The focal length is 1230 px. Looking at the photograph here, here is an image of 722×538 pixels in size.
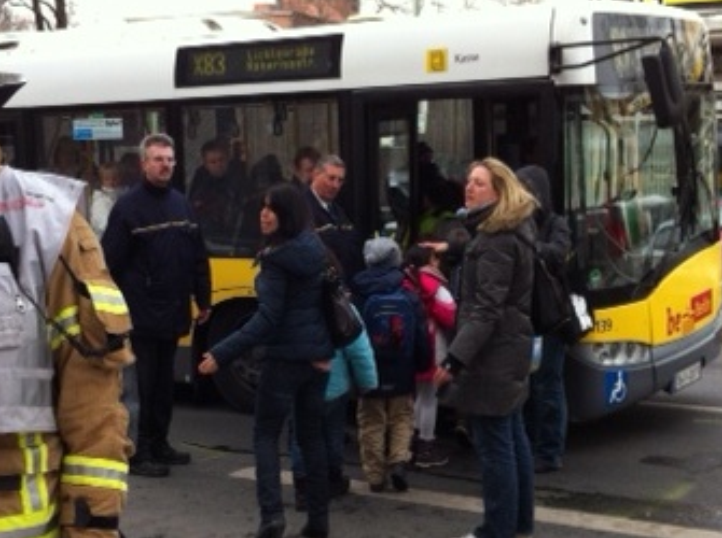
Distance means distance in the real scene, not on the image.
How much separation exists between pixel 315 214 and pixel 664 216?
239 centimetres

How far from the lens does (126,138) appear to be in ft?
30.0

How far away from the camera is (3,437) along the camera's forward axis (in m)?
2.42

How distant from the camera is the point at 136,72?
9114 millimetres

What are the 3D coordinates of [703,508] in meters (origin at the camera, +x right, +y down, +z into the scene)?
(1.78, 1.25, 6.54)

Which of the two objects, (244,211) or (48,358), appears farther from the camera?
(244,211)

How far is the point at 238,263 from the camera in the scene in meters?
8.76

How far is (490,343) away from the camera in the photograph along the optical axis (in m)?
5.57

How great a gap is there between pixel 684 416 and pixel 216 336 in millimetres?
3369

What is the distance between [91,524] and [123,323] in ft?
1.34

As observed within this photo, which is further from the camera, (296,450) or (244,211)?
(244,211)

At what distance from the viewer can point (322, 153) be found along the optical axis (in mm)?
8420

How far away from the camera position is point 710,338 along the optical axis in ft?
27.9

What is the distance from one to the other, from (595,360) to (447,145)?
5.44ft

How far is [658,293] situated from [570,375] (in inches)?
31.4

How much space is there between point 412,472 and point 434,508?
0.80 meters

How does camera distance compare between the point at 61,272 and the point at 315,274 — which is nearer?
the point at 61,272

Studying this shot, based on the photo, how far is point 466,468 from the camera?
7450mm

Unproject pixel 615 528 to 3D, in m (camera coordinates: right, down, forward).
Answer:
(1.25, 1.28, 6.17)

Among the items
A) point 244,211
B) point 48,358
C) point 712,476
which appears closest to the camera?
point 48,358

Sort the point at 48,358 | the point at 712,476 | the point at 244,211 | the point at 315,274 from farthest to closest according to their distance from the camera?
the point at 244,211 → the point at 712,476 → the point at 315,274 → the point at 48,358

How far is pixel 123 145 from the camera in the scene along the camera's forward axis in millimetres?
9180

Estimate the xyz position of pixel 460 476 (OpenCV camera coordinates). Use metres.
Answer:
(0.58, 1.22, 7.25)
